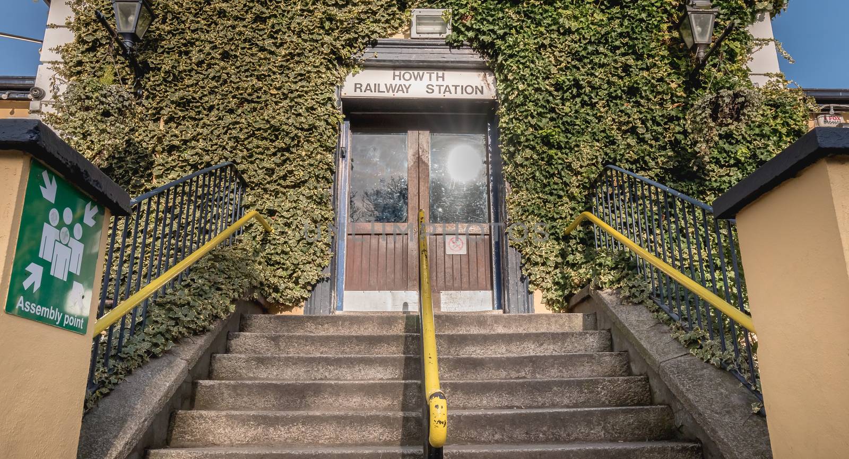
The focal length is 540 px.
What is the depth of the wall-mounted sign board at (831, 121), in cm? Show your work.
Endpoints: (815, 120), (844, 120)
Real size ~ 35.2 cm
Size in the image = 844 - 815 = 29 px
Depth = focal length * real size / size in the image = 540 * 35.2 / 29 = 655.4 cm
